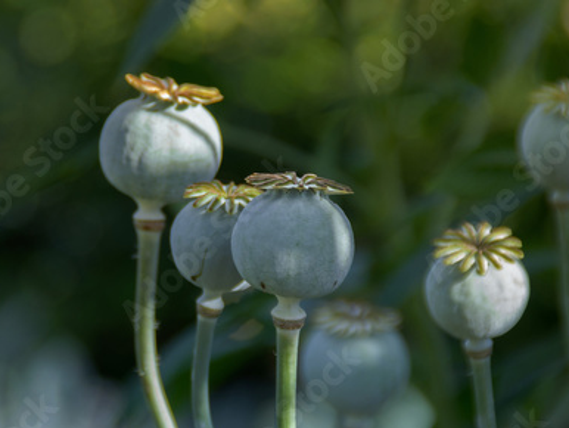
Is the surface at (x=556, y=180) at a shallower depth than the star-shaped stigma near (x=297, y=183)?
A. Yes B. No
B.
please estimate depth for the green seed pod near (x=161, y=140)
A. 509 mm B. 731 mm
A.
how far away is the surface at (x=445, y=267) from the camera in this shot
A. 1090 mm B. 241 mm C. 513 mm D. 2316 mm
C.
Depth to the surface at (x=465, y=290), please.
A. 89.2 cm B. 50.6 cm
B.
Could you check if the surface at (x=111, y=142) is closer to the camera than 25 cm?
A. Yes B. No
B.
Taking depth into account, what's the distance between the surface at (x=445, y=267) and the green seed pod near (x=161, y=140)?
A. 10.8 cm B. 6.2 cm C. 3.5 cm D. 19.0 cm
A.
